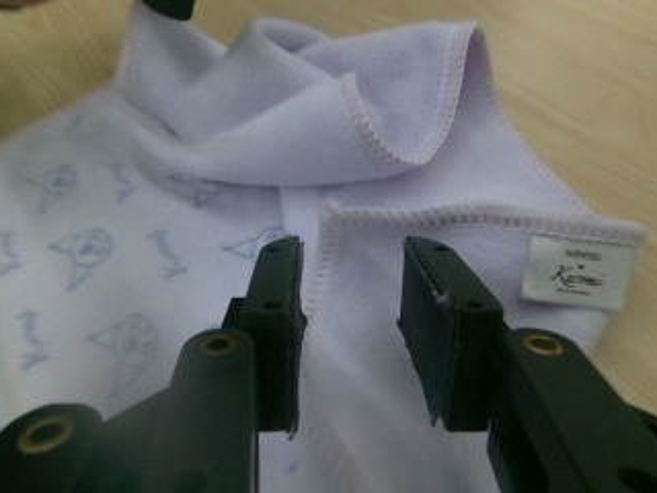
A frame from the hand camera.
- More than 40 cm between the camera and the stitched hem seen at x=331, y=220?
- no
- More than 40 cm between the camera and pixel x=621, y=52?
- no
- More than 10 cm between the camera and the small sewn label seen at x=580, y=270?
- yes
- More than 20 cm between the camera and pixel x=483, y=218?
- no
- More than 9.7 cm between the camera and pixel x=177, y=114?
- yes
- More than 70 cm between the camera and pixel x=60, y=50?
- no
